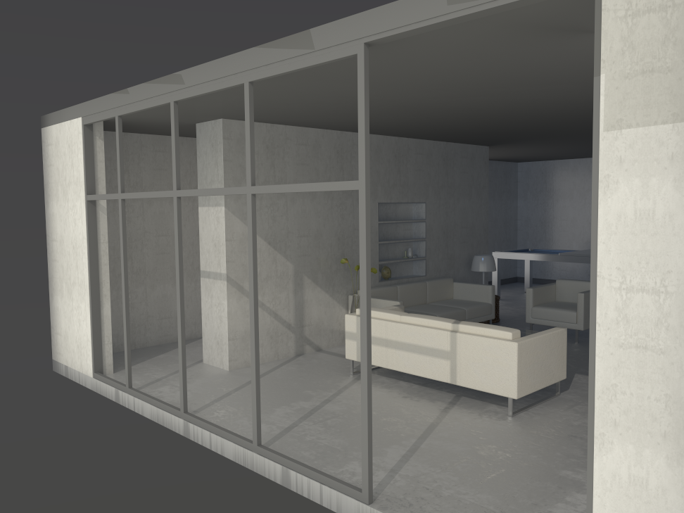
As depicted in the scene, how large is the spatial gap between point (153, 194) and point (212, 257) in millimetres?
1491

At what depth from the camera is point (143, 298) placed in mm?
7361

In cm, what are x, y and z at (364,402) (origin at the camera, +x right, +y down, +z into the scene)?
(12, 79, 338)

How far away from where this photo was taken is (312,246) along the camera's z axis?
274 inches

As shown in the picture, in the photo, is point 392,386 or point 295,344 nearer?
point 392,386

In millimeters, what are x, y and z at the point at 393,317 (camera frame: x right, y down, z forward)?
(465, 557, 5681)

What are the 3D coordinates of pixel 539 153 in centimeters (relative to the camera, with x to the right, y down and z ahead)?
(336, -176, 1057)

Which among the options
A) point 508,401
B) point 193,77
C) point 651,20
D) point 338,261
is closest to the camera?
point 651,20

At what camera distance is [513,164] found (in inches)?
503

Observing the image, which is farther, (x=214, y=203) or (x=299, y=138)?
(x=299, y=138)

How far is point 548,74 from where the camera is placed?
419 cm

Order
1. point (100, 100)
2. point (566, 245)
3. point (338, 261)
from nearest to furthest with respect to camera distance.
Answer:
point (100, 100) < point (338, 261) < point (566, 245)

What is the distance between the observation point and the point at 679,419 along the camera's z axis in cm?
222

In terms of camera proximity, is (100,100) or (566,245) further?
(566,245)

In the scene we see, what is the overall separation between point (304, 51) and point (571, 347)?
16.4ft

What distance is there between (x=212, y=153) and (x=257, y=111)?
2.73 feet

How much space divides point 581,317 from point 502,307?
8.90ft

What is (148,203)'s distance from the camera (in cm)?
735

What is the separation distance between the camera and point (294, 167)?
6736 millimetres

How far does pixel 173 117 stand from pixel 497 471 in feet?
11.0

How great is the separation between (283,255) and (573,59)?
376 cm

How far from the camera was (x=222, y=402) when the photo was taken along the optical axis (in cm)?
527

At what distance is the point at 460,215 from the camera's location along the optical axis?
29.1ft
